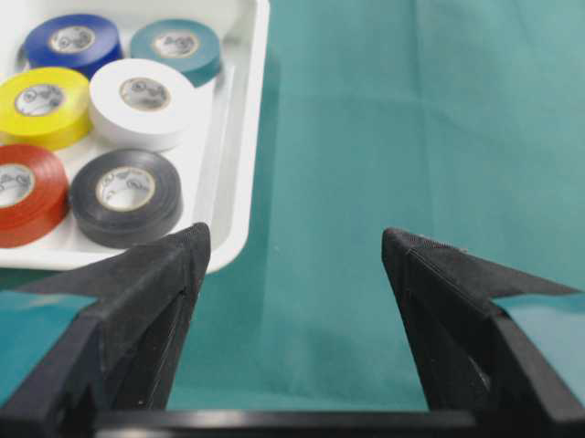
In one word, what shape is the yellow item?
Round
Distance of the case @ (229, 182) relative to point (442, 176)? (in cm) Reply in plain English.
It's about 15.7 cm.
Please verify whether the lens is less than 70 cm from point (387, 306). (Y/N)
Y
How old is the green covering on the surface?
Can't tell from the photo
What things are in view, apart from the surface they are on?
Rolls of tape, a white tray, gripper fingers
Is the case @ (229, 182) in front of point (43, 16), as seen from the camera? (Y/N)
Y
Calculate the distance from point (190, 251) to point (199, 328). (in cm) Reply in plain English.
The distance is about 19.6 cm.
